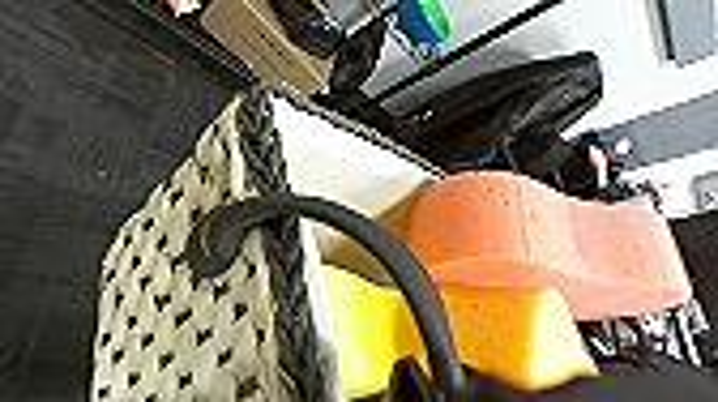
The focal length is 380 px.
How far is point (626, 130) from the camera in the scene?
181.8 cm

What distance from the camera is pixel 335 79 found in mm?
1138

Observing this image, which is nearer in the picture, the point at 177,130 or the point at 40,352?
the point at 40,352

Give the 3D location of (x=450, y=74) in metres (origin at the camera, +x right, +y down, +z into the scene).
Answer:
(0.390, -0.552, 1.541)

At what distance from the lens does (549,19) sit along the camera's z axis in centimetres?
129.6

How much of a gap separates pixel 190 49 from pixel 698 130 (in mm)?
2217

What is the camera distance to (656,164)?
2064mm

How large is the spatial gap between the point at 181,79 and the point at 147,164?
0.302 m

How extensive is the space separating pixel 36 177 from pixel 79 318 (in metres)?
0.302

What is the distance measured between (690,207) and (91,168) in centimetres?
316.2

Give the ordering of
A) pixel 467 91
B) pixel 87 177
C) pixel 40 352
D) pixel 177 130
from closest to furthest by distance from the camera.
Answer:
pixel 40 352, pixel 87 177, pixel 177 130, pixel 467 91

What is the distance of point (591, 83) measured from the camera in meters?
1.248

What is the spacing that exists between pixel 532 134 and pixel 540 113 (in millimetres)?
236

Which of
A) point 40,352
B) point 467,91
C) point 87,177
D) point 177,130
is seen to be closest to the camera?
point 40,352

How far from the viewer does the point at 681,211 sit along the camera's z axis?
247.2cm

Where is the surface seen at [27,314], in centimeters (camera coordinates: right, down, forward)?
(-61.2, 19.2, 71.3)

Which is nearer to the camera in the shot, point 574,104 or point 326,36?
point 326,36

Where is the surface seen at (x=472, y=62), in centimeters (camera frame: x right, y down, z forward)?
(45.7, -57.9, 147.7)

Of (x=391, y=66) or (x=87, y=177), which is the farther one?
(x=391, y=66)

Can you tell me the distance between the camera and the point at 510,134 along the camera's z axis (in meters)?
1.193

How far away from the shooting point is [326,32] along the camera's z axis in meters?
0.974

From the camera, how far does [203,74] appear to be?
1.164 meters

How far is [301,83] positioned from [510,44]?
0.842 metres
